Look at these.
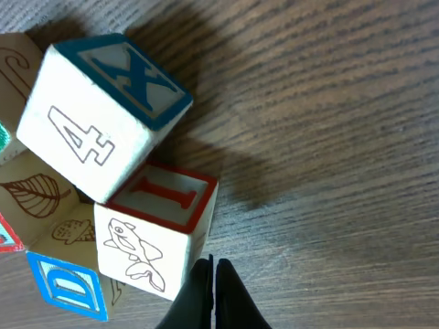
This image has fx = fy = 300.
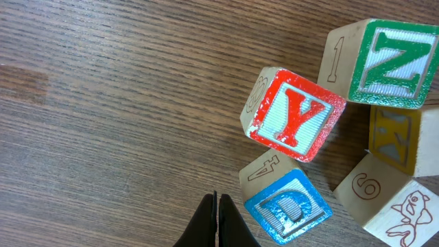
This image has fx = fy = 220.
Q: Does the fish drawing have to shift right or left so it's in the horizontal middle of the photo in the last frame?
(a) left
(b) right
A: (a)
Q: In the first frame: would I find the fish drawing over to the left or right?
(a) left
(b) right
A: (a)
